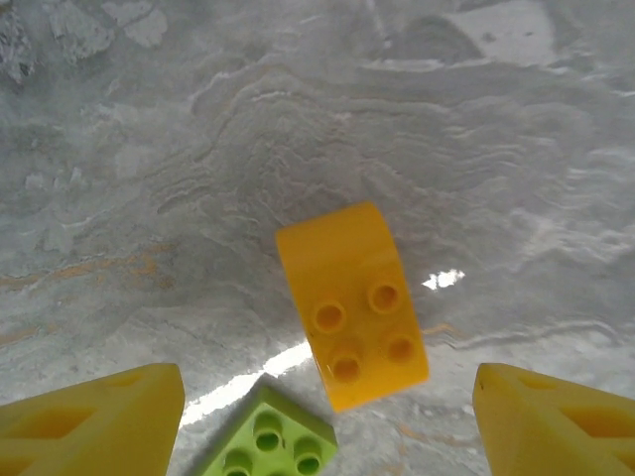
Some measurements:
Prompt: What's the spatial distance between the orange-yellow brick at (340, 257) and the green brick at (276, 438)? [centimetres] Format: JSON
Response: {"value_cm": 6.3}

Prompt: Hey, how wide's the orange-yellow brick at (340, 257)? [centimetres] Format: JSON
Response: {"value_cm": 3.1}

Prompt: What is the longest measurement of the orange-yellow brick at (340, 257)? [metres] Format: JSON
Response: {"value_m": 0.057}

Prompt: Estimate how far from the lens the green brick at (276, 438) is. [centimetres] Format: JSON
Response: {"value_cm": 12.3}

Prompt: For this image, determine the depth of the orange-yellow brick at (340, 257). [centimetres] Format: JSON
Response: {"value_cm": 10.8}

